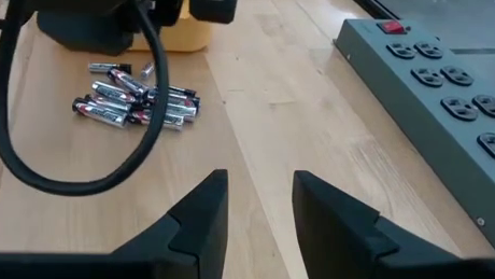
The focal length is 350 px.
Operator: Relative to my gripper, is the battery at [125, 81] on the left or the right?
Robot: left
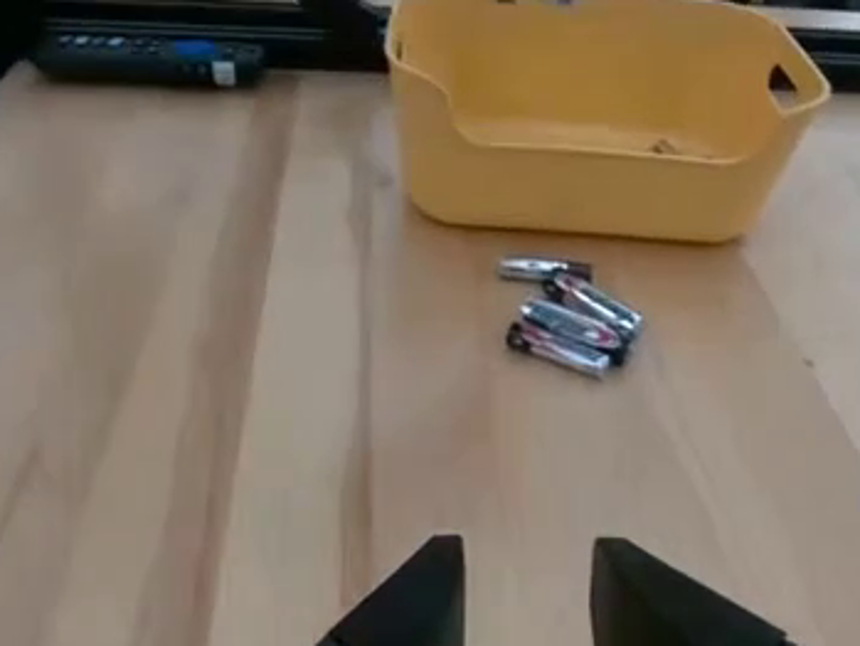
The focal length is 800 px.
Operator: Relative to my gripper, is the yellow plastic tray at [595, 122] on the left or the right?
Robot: right
